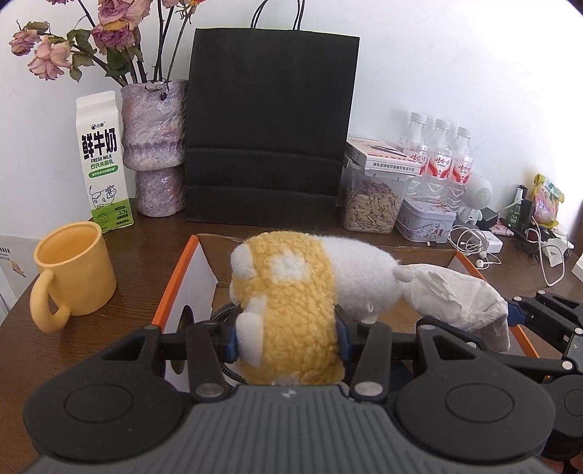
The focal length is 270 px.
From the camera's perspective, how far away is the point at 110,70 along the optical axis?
29.4cm

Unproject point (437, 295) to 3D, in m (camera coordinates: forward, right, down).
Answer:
(0.150, 0.092, 0.032)

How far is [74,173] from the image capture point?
1.607ft

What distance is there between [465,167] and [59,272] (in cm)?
69.3

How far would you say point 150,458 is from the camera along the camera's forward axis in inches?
1.33

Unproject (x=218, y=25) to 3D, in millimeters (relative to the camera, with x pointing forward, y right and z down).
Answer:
(367, -130, -398)

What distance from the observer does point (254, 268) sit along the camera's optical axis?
0.136 metres

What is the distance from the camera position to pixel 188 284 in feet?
0.775

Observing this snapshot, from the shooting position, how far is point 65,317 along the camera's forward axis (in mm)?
215

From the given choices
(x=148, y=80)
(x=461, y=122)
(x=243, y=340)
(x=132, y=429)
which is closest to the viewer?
(x=132, y=429)

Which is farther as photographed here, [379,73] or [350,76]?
[379,73]

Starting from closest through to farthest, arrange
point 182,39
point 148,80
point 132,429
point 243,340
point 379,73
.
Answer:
1. point 132,429
2. point 243,340
3. point 148,80
4. point 182,39
5. point 379,73

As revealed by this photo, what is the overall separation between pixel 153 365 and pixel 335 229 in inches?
16.74

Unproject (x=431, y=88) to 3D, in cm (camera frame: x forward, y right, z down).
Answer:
(43.8, 29.2, -32.0)

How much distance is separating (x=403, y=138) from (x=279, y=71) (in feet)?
0.914

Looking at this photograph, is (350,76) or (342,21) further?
(342,21)

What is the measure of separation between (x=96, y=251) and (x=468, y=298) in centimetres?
33.3

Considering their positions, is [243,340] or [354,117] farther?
[354,117]

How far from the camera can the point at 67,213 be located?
0.540m

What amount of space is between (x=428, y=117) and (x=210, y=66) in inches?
16.88

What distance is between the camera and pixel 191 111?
14.30 inches

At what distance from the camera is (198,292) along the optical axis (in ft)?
0.834

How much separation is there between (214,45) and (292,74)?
0.130m
